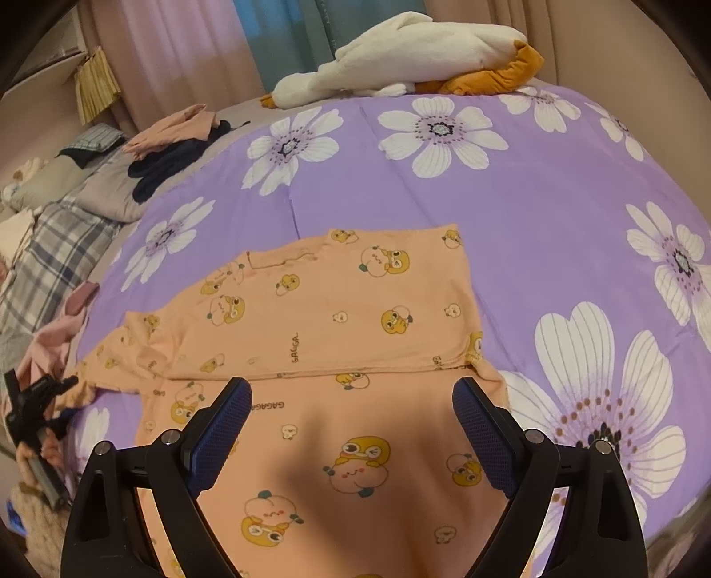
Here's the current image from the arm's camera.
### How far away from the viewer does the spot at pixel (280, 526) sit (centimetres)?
around 13.7 cm

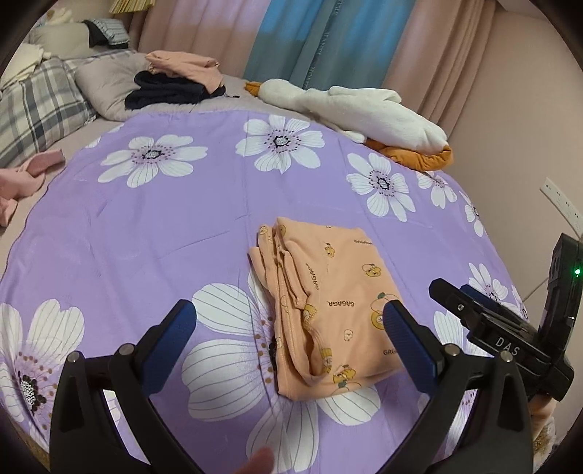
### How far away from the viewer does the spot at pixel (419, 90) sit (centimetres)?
around 107.5 cm

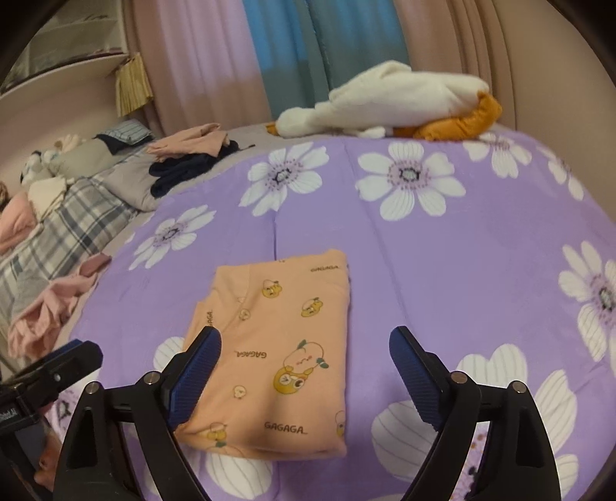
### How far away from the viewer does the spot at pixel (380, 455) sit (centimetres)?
around 13.5 cm

